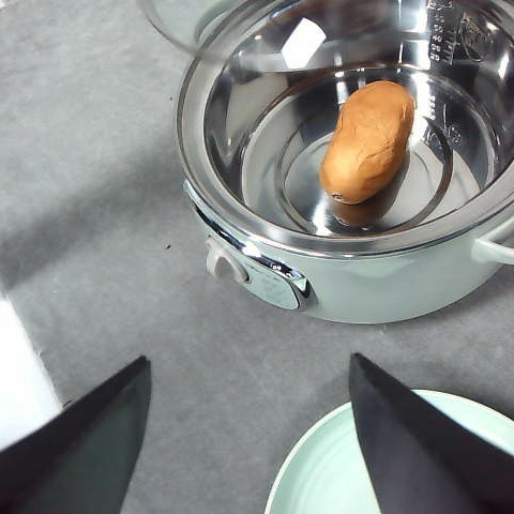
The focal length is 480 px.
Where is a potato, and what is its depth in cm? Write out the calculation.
Pixel: (367, 140)
Opposite edges: (348, 204), (390, 82)
Size in pixels = sqrt((390 - 348)**2 + (204 - 82)**2) = 129 px
Real size ~ 9.0 cm
Distance from the camera = focal length * real size / size in pixels = 480 * 9.0 / 129 = 33.5 cm
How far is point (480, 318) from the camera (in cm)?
35.7
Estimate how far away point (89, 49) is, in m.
0.59
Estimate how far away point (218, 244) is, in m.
0.32
